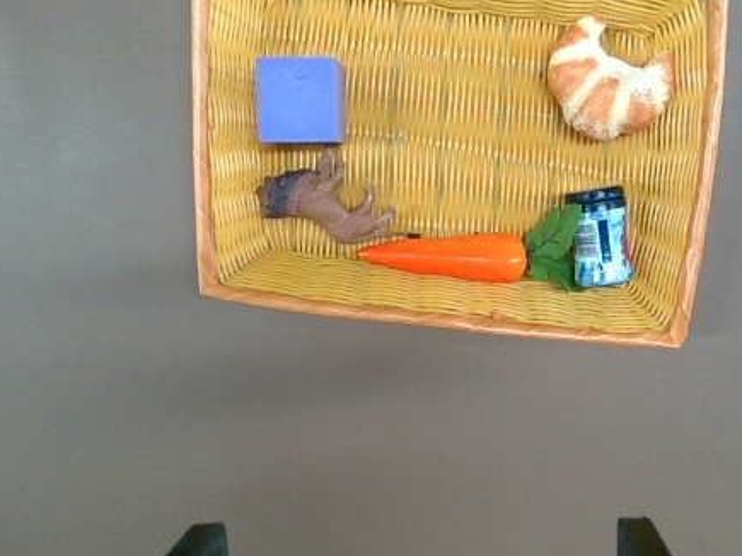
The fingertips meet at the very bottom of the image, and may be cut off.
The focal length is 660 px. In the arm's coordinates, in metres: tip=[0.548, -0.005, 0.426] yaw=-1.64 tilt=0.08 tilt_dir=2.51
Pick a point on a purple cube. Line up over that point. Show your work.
Purple cube: pixel (301, 89)
Where the gripper would land: (471, 275)
Offset right in the image: about -0.126 m
Offset up in the image: about 0.148 m
Image right, in the arm's axes = (cos(yaw), sin(yaw)) = (cos(-1.64), sin(-1.64)) = (-0.069, -0.998)
Image up, in the arm's axes = (-sin(yaw), cos(yaw)) = (0.998, -0.069)
Move = offset right * image right + offset up * image up = -0.126 * (-0.069, -0.998) + 0.148 * (0.998, -0.069) = (0.156, 0.116) m
Goal = tip + move = (0.548, -0.005) + (0.156, 0.116) = (0.704, 0.111) m
Length of the move = sqrt(0.156^2 + 0.116^2) = 0.194 m
Lined up to begin with (within 0.02 m)? 0.194 >= 0.02, so no
